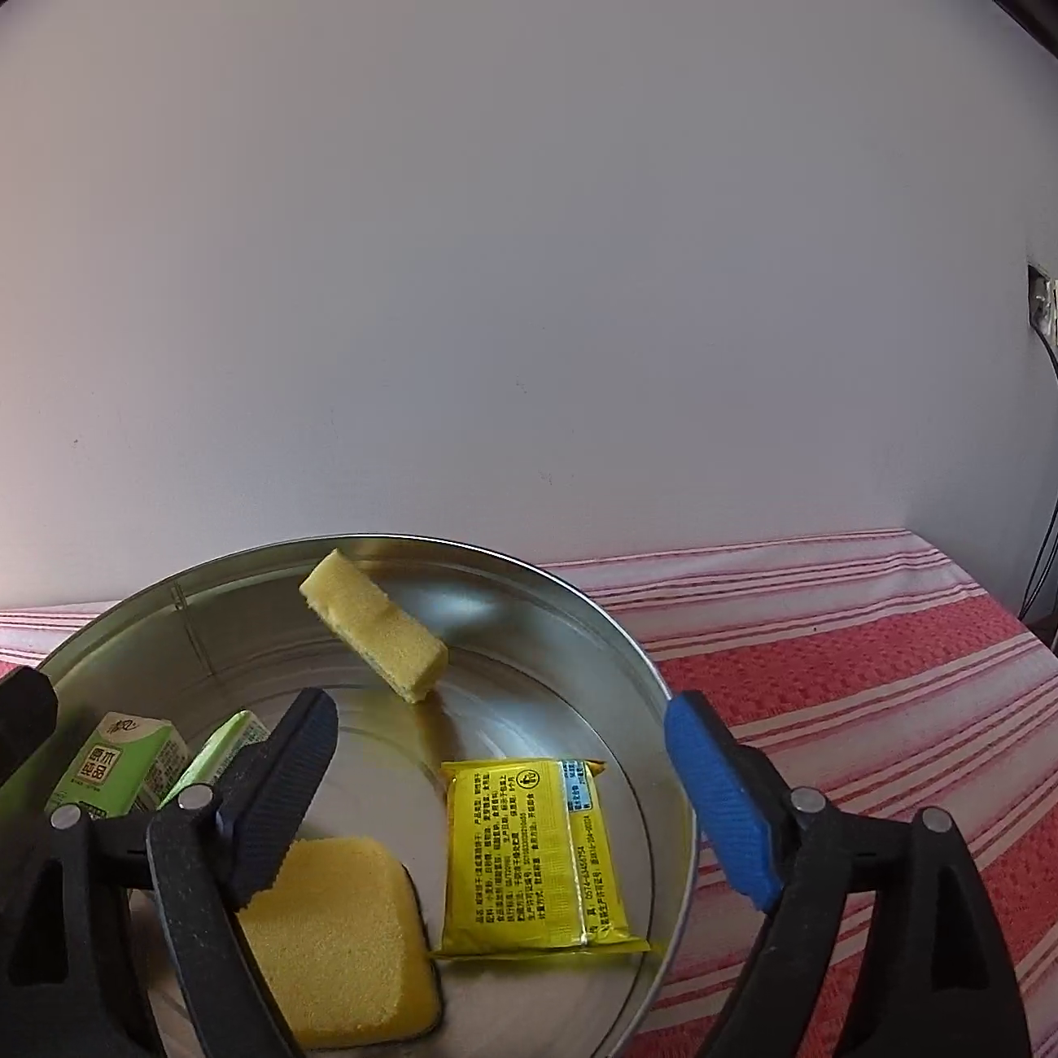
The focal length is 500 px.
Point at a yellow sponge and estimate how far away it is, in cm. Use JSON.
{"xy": [386, 637], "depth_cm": 19.7}
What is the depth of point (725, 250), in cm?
23.9
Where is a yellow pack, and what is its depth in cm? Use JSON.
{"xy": [531, 876], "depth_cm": 12.4}
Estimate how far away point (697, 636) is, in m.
0.254
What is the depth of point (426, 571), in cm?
23.2
